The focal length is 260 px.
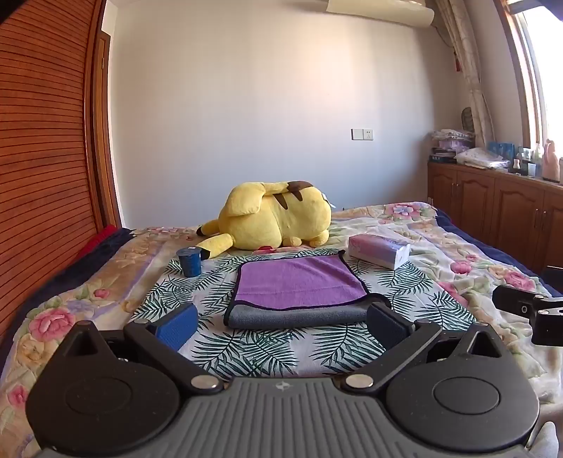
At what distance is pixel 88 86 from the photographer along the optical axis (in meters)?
0.680

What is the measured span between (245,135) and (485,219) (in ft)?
5.625

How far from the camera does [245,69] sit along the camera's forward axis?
1.571m

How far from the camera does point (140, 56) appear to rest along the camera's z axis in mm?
1424

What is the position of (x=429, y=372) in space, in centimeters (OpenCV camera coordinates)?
(4.0, 3.6, 5.9)

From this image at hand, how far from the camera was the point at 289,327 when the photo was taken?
1.456ft

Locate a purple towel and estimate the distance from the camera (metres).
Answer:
(299,279), 0.613 metres

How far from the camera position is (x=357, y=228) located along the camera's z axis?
103.1cm

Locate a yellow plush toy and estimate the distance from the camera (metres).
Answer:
(274, 218), 0.870 metres

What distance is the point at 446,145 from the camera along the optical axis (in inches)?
63.60

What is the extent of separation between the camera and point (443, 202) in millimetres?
1730

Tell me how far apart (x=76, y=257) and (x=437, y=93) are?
2.583m

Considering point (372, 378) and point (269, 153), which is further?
point (269, 153)

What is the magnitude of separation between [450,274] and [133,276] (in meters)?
0.901

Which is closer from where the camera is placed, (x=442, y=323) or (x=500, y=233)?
(x=442, y=323)

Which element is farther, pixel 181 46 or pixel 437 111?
pixel 437 111

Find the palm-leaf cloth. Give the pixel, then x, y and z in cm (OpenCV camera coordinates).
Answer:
(260, 346), at (-3.9, 16.4, 40.1)

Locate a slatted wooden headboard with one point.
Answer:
(42, 159)

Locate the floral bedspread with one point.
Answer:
(475, 260)

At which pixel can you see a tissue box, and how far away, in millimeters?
(378, 251), 655 millimeters

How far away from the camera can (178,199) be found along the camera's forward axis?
6.094ft

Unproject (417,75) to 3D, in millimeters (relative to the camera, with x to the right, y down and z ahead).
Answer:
(1087, -1385, 1608)

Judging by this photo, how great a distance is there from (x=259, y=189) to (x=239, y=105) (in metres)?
1.159
